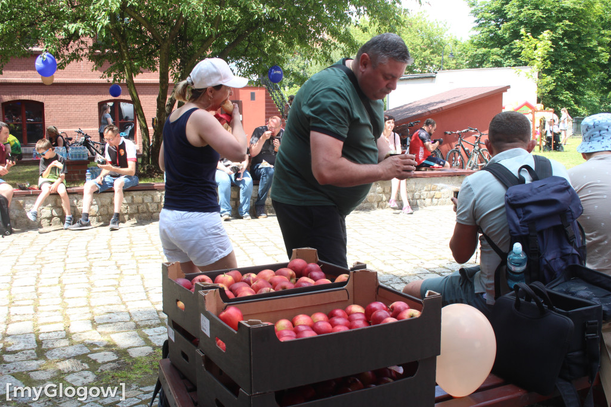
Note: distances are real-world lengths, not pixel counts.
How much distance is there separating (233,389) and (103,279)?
15.2 feet

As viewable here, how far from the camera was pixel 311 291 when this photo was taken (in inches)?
86.8

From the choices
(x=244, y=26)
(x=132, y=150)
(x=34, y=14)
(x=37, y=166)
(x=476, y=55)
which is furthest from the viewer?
(x=476, y=55)

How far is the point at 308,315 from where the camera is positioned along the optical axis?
6.90 feet

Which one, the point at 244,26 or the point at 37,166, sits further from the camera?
the point at 37,166

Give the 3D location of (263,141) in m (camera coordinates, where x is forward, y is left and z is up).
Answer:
(10.25, 0.83, 1.23)

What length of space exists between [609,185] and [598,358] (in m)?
1.40

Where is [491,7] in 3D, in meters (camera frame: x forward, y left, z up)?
(47.16, -16.89, 17.81)

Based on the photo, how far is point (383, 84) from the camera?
290 cm

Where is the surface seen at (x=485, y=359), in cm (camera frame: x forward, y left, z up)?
(228, -79, -68)

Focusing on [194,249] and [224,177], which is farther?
[224,177]

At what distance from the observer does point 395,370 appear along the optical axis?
6.48 ft

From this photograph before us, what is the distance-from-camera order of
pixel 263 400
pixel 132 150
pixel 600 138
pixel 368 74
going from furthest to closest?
pixel 132 150
pixel 600 138
pixel 368 74
pixel 263 400

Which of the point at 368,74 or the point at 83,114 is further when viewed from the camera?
the point at 83,114

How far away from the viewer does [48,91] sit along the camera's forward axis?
952 inches

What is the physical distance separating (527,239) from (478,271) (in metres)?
0.50

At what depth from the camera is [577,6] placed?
136 feet

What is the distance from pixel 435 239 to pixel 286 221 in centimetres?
557

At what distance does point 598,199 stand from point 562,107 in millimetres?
45998

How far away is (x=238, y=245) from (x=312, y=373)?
6175mm

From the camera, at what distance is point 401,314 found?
6.43 feet

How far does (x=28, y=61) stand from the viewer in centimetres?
2352

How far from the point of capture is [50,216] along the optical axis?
9.03 meters
